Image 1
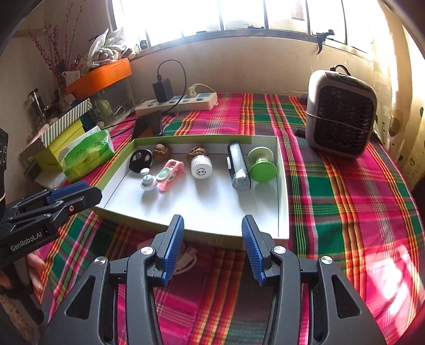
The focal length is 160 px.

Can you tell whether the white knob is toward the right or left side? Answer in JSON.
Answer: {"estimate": "left"}
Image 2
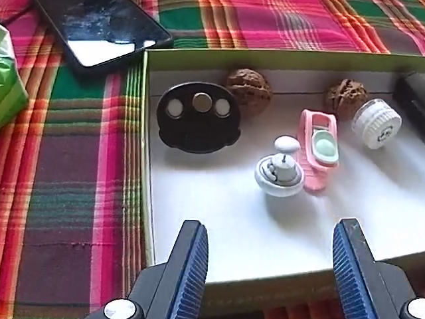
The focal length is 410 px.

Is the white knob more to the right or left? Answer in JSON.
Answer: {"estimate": "right"}
